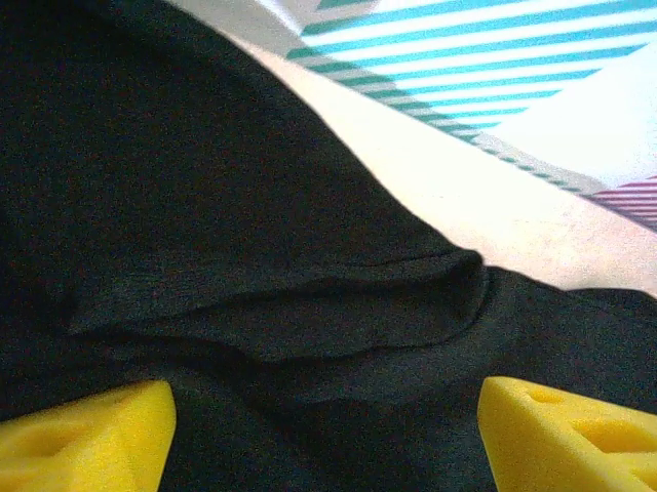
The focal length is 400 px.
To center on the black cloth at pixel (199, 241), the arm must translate left.
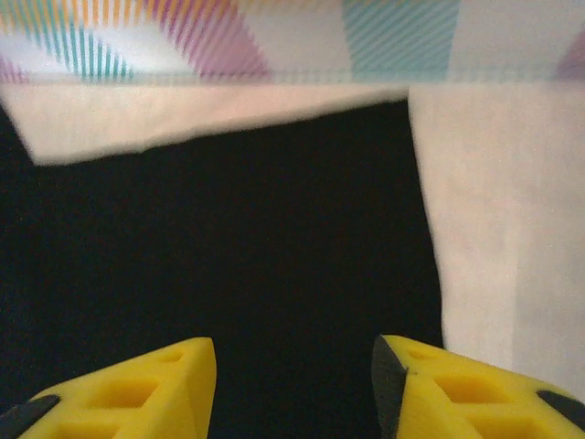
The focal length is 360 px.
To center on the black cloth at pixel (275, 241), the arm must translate left.
